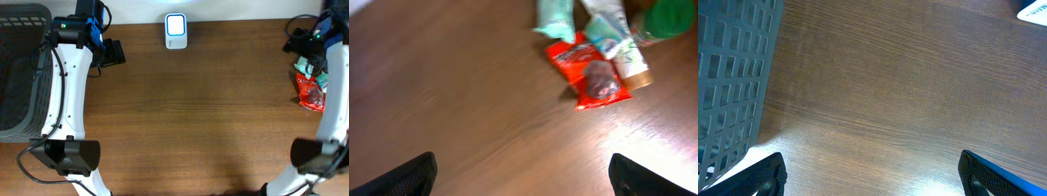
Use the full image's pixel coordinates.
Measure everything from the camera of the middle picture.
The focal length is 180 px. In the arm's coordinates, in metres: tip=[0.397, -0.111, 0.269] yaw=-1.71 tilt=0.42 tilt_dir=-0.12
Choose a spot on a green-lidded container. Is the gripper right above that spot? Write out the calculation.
Green-lidded container: pixel (671, 16)
Where the gripper would land: (523, 112)
Offset right in the picture ≈ 0.238 m
Offset up in the picture ≈ 0.167 m
Picture right, in the arm's axes = (cos(yaw), sin(yaw)) = (cos(-1.71), sin(-1.71)) = (-0.139, -0.990)
Picture up, in the arm's axes = (-sin(yaw), cos(yaw)) = (0.990, -0.139)
Move = offset right * picture right + offset up * picture up = 0.238 * (-0.139, -0.990) + 0.167 * (0.990, -0.139) = (0.132, -0.259) m
Goal = tip + move = (0.397, -0.111) + (0.132, -0.259) = (0.529, -0.370) m
Length of the move = sqrt(0.132^2 + (-0.259)^2) = 0.291 m
Lined up (within 0.02 m)? 0.291 >= 0.02, so no
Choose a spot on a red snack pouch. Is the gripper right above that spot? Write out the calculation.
Red snack pouch: pixel (588, 70)
Where the gripper would land: (523, 112)
Offset right in the picture ≈ 0.124 m
Offset up in the picture ≈ 0.084 m
Picture right, in the arm's axes = (cos(yaw), sin(yaw)) = (cos(-1.71), sin(-1.71)) = (-0.139, -0.990)
Picture up, in the arm's axes = (-sin(yaw), cos(yaw)) = (0.990, -0.139)
Move = offset right * picture right + offset up * picture up = 0.124 * (-0.139, -0.990) + 0.084 * (0.990, -0.139) = (0.066, -0.134) m
Goal = tip + move = (0.397, -0.111) + (0.066, -0.134) = (0.463, -0.245) m
Length of the move = sqrt(0.066^2 + (-0.134)^2) = 0.149 m
Lined up (within 0.02 m)? 0.149 >= 0.02, so no
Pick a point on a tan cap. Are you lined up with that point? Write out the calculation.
Tan cap: pixel (622, 46)
Where the gripper would land: (523, 112)
Offset right in the picture ≈ 0.175 m
Offset up in the picture ≈ 0.125 m
Picture right, in the arm's axes = (cos(yaw), sin(yaw)) = (cos(-1.71), sin(-1.71)) = (-0.139, -0.990)
Picture up, in the arm's axes = (-sin(yaw), cos(yaw)) = (0.990, -0.139)
Move = offset right * picture right + offset up * picture up = 0.175 * (-0.139, -0.990) + 0.125 * (0.990, -0.139) = (0.099, -0.191) m
Goal = tip + move = (0.397, -0.111) + (0.099, -0.191) = (0.496, -0.302) m
Length of the move = sqrt(0.099^2 + (-0.191)^2) = 0.215 m
Lined up (within 0.02 m)? 0.215 >= 0.02, so no
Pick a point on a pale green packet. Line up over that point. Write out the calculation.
Pale green packet: pixel (556, 16)
Where the gripper would land: (523, 112)
Offset right in the picture ≈ 0.059 m
Offset up in the picture ≈ 0.183 m
Picture right, in the arm's axes = (cos(yaw), sin(yaw)) = (cos(-1.71), sin(-1.71)) = (-0.139, -0.990)
Picture up, in the arm's axes = (-sin(yaw), cos(yaw)) = (0.990, -0.139)
Move = offset right * picture right + offset up * picture up = 0.059 * (-0.139, -0.990) + 0.183 * (0.990, -0.139) = (0.173, -0.084) m
Goal = tip + move = (0.397, -0.111) + (0.173, -0.084) = (0.570, -0.195) m
Length of the move = sqrt(0.173^2 + (-0.084)^2) = 0.192 m
Lined up to begin with (within 0.02 m)? 0.192 >= 0.02, so no
